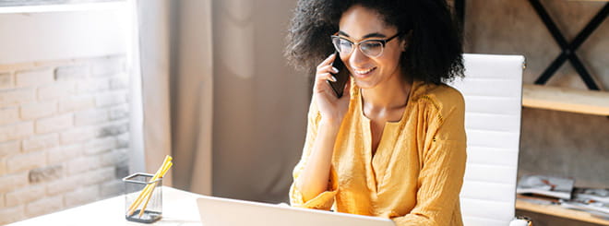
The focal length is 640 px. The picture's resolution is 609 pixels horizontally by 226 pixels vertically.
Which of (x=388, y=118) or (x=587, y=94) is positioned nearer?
(x=388, y=118)

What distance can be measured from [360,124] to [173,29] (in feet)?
3.56

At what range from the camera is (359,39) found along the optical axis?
1.29 metres

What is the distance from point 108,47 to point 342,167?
1.12m

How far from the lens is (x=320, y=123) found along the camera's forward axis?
142 cm

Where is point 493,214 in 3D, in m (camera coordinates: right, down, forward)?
(0.49, 0.26, 1.68)

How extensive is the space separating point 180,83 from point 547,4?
1.42 meters

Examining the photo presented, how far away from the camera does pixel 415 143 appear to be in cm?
137

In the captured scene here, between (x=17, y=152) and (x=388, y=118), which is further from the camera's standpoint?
(x=17, y=152)

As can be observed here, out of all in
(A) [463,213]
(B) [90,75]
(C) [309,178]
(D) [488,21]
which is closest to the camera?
(C) [309,178]

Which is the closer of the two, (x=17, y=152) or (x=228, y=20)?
(x=17, y=152)

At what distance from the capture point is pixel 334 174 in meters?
1.43

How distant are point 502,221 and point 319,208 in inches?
22.4

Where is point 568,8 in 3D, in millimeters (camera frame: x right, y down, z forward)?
(995, -392, 2424)

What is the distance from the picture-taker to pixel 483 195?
1.68m

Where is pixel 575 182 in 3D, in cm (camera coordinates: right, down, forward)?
(105, 27, 249)

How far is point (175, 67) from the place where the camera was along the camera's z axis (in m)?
2.32

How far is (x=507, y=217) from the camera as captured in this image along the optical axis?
5.46 ft

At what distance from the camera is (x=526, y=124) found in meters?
2.62

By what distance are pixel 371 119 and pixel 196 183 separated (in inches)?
45.4

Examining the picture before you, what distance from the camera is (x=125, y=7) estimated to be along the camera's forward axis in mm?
2232

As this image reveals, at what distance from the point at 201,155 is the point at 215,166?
0.72 feet

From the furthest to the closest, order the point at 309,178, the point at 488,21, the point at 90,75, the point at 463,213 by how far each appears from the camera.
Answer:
the point at 488,21
the point at 90,75
the point at 463,213
the point at 309,178
